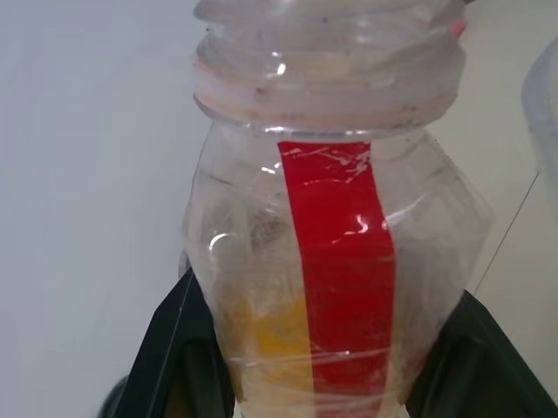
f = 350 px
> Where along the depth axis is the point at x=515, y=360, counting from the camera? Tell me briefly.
Close to 6.1 centimeters.
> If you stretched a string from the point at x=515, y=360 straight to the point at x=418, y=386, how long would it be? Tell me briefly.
Best guess: 1.8 centimeters.
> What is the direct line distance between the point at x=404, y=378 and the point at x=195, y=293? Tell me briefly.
About 4.3 centimeters, straight-line.
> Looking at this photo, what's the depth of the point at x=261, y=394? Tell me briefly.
Estimated at 6.6 centimeters.
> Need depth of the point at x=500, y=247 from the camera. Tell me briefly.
Depth: 24.6 centimeters.
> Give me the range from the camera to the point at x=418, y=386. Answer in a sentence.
The camera is 6.6 centimeters from the point at x=418, y=386.
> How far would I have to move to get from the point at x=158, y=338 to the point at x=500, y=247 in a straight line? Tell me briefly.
Estimated: 25.9 centimeters.
